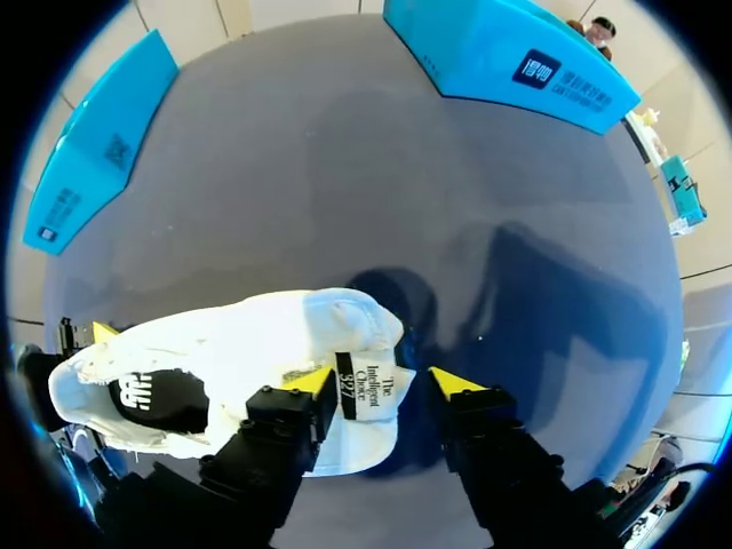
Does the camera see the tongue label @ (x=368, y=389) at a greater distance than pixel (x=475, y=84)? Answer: no
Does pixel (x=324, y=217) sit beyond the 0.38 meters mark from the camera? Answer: no
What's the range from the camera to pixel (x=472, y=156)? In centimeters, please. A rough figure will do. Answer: I'd say 19 centimeters.
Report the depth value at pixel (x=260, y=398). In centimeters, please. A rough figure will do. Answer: That's 8 centimeters.
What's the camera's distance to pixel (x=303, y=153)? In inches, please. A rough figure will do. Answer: The depth is 7 inches.
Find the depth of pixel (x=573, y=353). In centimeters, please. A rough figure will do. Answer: Approximately 18 centimeters.
